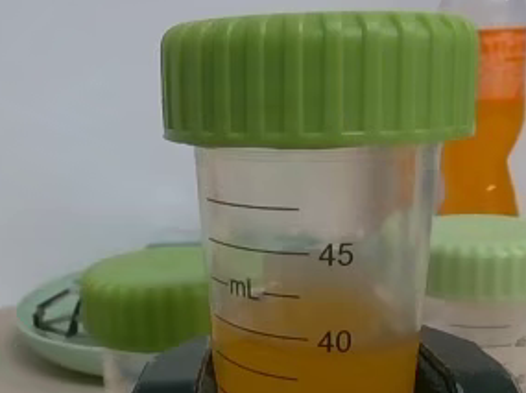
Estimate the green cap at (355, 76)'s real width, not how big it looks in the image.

About 0.5 inches

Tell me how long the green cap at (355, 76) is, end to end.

About 1.3 inches

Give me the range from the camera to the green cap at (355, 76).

About 2.7 inches

